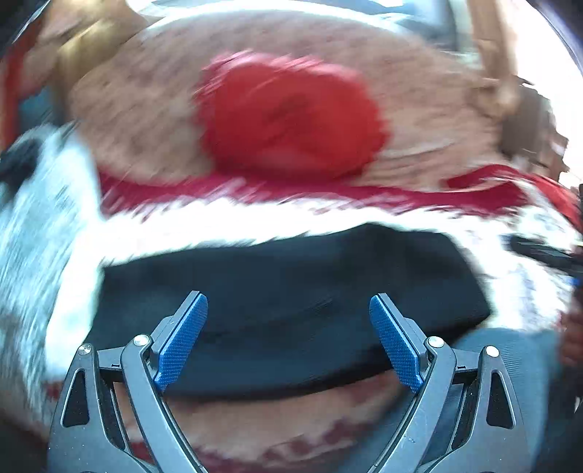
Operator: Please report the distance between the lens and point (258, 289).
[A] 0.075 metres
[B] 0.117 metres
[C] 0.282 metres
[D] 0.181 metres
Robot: D
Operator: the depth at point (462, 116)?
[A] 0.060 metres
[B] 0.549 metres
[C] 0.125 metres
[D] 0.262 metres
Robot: B
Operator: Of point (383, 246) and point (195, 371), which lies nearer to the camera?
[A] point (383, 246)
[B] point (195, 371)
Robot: B
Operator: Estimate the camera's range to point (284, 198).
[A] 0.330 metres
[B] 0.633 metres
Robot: A
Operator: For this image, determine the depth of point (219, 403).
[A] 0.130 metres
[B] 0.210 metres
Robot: A
